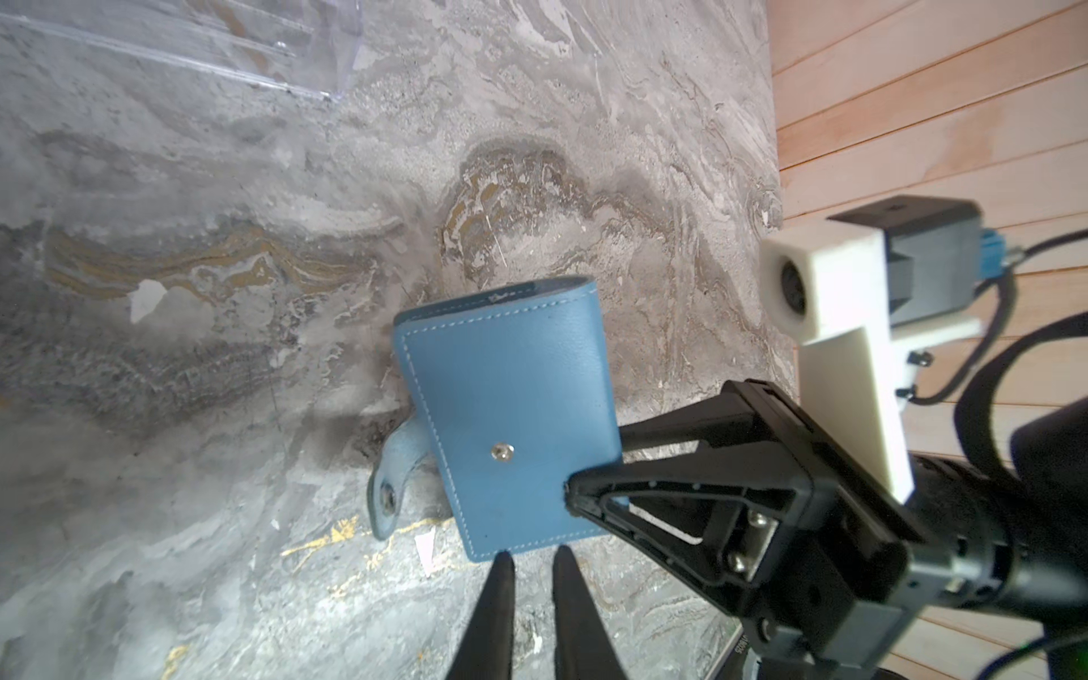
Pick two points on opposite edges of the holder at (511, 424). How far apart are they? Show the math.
True size ≈ 8.8 cm
Edge pixels: (388, 439), (614, 405)
Apparent size = √((614 − 388)² + (439 − 405)²) = 229 px
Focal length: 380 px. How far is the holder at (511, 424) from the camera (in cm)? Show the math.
Depth = focal length × true size ÷ apparent size = 380 × 8.8 ÷ 229 = 14.6 cm
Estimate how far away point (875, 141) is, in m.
0.493
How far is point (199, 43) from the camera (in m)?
0.125
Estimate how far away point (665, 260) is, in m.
0.310
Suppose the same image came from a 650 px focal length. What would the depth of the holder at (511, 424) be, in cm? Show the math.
Depth = focal length × true size ÷ apparent size = 650 × 8.8 ÷ 229 = 25.0 cm
